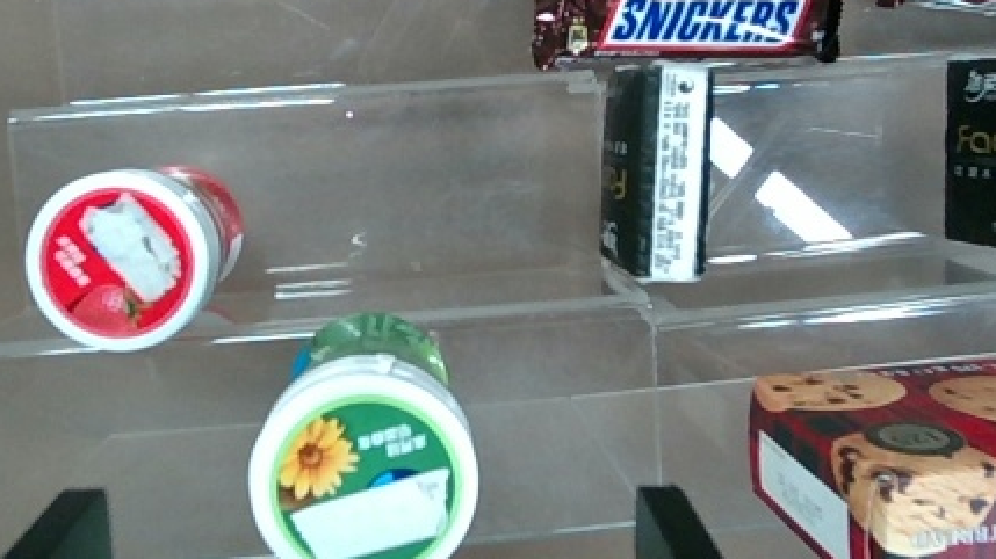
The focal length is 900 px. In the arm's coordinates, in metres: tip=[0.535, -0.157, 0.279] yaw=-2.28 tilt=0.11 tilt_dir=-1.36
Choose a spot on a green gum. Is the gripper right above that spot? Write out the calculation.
Green gum: pixel (365, 467)
Going straight down, the gripper lands at: (378, 405)
Error right in the image ≈ -0.003 m
Error up in the image ≈ -0.015 m
Image right, in the arm's axes = (cos(yaw), sin(yaw)) = (cos(-2.28), sin(-2.28)) = (-0.651, -0.759)
Image up, in the arm's axes = (-sin(yaw), cos(yaw)) = (0.759, -0.651)
Move = error right * image right + error up * image up = -0.003 * (-0.651, -0.759) + (-0.015) * (0.759, -0.651) = (-0.009, 0.012) m
Target = tip + move = (0.535, -0.157) + (-0.009, 0.012) = (0.526, -0.145) m
Length of the move = sqrt((-0.009)^2 + 0.012^2) = 0.015 m
Lined up (within 0.02 m)? 0.015 < 0.02, so yes
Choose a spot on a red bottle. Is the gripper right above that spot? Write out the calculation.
Red bottle: pixel (128, 258)
Going straight down, the gripper lands at: (378, 405)
Error right in the image ≈ -0.074 m
Error up in the image ≈ 0.030 m
Image right, in the arm's axes = (cos(yaw), sin(yaw)) = (cos(-2.28), sin(-2.28)) = (-0.651, -0.759)
Image up, in the arm's axes = (-sin(yaw), cos(yaw)) = (0.759, -0.651)
Move = error right * image right + error up * image up = -0.074 * (-0.651, -0.759) + 0.030 * (0.759, -0.651) = (0.071, 0.037) m
Target = tip + move = (0.535, -0.157) + (0.071, 0.037) = (0.606, -0.120) m
Length of the move = sqrt(0.071^2 + 0.037^2) = 0.080 m
Lined up (within 0.02 m)? 0.080 >= 0.02, so no
